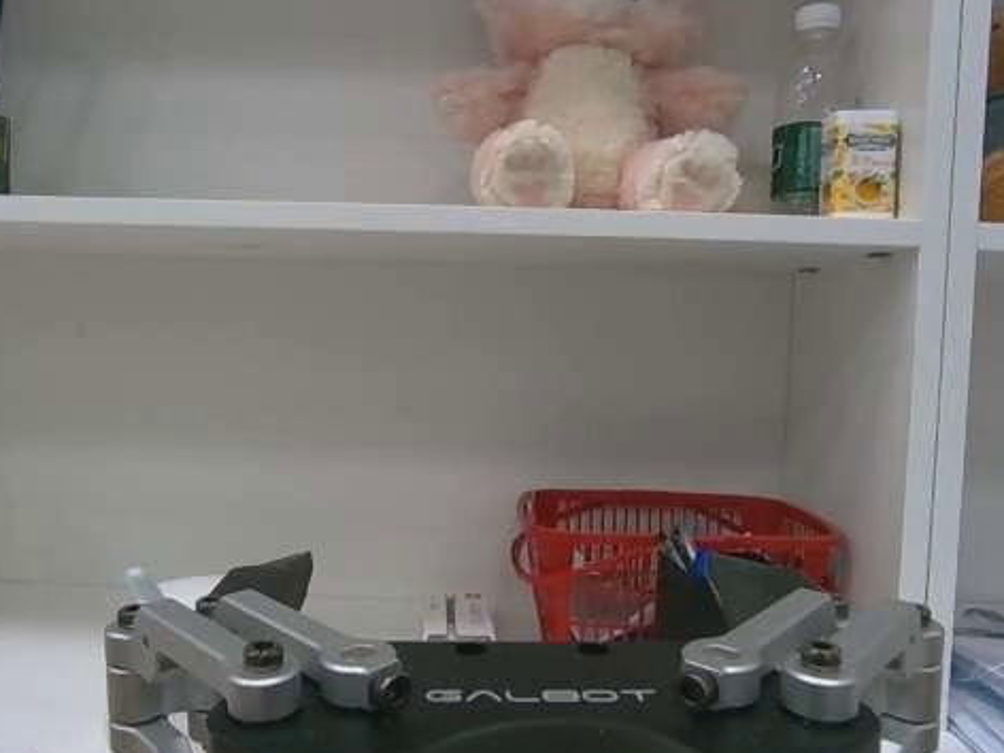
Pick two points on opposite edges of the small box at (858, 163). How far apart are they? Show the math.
True size ≈ 5.0 cm
Opposite edges: (822, 163), (898, 163)
Size in pixels = 898 - 822 = 76 px
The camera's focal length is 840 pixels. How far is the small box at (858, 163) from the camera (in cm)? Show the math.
Depth = focal length · true size / size in pixels = 840 · 5.0 / 76 = 55.3 cm
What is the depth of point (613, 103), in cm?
64.9
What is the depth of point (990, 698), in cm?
57.1
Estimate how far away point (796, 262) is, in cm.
67.0
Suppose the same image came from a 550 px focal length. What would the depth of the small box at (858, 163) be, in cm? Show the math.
Depth = focal length · true size / size in pixels = 550 · 5.0 / 76 = 36.2 cm
